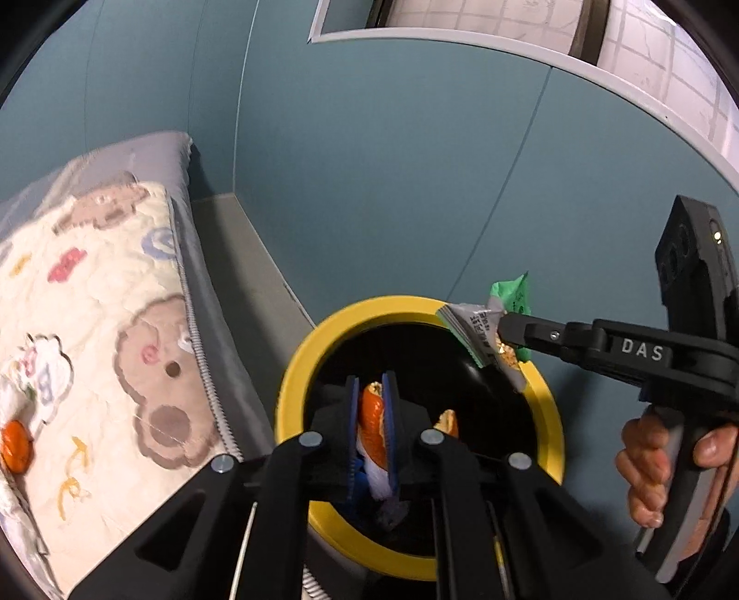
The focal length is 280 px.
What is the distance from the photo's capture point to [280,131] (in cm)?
77.1

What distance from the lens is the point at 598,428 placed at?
27.0 cm

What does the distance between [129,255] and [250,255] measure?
0.888 meters

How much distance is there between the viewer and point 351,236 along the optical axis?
24.59 inches

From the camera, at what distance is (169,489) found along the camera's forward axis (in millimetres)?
140

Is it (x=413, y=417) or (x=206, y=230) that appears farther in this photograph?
(x=206, y=230)

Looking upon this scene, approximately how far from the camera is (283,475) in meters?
0.063

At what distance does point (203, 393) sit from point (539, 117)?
1.518 ft

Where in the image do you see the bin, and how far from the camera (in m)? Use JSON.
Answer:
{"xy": [295, 369], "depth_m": 0.213}

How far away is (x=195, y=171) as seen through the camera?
1.211 meters

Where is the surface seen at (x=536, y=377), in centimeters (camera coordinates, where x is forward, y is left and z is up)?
(27.1, -18.5, -7.0)

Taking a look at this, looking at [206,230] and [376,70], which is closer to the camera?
[376,70]

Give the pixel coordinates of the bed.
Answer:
(106, 333)

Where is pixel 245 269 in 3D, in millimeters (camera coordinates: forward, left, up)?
(1067, 506, 182)

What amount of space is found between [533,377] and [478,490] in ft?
0.874

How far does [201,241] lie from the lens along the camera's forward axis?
112.6 cm

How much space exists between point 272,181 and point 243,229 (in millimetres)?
426

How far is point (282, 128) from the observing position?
0.750 meters

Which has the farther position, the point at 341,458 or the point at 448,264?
the point at 448,264
